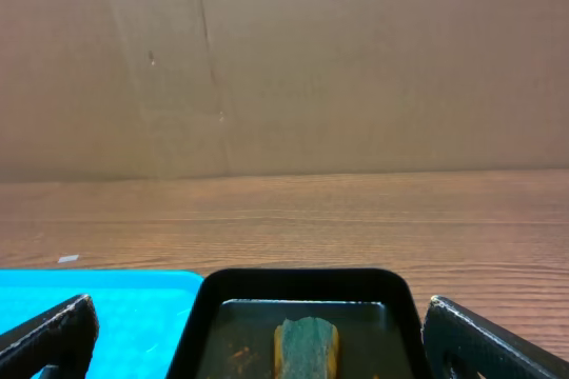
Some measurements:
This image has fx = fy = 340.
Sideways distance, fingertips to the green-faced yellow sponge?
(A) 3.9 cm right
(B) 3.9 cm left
(A) 3.9 cm right
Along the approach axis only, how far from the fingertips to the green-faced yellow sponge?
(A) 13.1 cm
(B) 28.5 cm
(A) 13.1 cm
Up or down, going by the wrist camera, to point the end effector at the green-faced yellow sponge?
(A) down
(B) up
(A) down
